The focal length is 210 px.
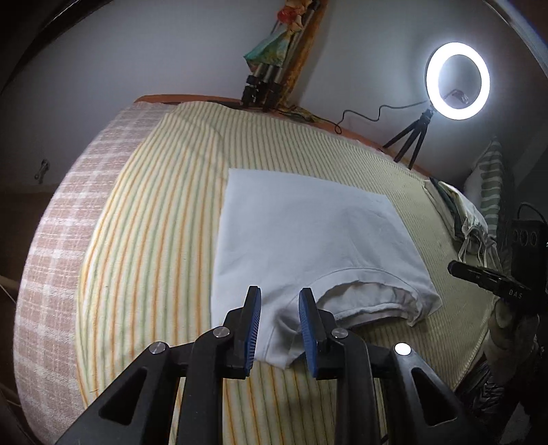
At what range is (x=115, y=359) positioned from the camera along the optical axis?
106 millimetres

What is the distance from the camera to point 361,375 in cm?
5.2

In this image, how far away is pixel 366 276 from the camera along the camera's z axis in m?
0.19

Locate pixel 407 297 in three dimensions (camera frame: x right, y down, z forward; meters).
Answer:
(0.140, 0.065, 0.187)

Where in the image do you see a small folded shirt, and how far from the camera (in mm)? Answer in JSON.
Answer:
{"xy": [308, 236], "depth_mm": 216}

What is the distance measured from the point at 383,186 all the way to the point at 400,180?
0.421 feet

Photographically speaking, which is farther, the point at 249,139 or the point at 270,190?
the point at 249,139

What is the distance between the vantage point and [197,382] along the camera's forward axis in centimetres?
4.9

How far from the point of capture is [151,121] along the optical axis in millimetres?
281

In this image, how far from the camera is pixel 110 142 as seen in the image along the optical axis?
228mm

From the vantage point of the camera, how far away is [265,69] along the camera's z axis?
13.19 inches

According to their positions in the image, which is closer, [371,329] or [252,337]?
[252,337]

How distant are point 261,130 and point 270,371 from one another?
35.3cm

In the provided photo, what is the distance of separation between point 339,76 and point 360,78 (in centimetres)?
5.7

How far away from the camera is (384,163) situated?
46.2 centimetres

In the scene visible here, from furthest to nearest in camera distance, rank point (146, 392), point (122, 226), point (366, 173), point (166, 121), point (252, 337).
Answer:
point (366, 173) → point (166, 121) → point (122, 226) → point (252, 337) → point (146, 392)

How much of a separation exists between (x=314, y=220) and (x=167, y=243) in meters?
0.15

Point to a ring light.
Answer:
[457, 80]

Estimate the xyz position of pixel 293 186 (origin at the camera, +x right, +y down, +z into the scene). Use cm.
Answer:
(2.2, -6.3, 25.4)
